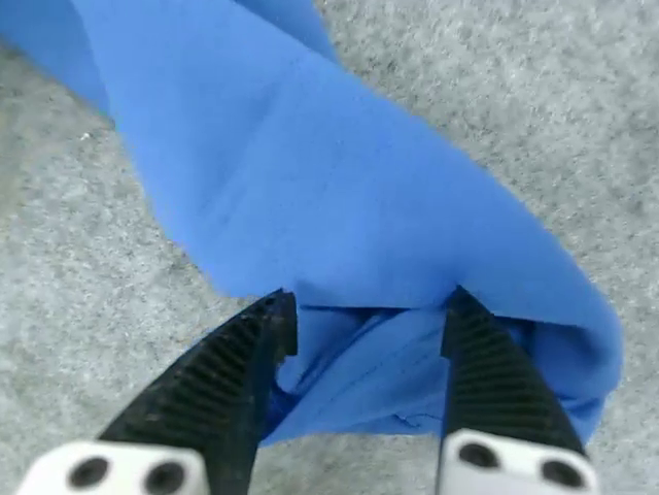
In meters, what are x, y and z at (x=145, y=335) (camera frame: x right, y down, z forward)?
(-0.074, 0.039, 0.195)

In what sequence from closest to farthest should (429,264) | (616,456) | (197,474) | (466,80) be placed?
(197,474), (429,264), (466,80), (616,456)

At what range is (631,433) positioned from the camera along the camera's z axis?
9.63 inches

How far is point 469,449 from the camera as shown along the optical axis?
78mm

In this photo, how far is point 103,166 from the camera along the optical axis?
0.17 metres

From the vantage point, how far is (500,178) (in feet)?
0.61

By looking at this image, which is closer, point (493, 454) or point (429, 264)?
point (493, 454)

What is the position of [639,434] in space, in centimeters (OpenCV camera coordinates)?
(16.7, 10.2, 24.6)

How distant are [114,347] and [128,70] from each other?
0.11 metres

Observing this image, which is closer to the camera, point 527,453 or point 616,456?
point 527,453

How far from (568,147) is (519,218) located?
0.07m

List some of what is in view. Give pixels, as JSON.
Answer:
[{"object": "blue shirt", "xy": [340, 196]}]

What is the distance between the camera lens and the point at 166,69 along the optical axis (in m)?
0.14

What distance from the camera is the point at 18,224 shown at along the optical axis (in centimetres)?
17.6

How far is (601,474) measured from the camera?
0.25m

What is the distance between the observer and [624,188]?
7.58 inches

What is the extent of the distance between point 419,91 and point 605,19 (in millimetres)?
72

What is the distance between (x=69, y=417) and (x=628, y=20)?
277 mm
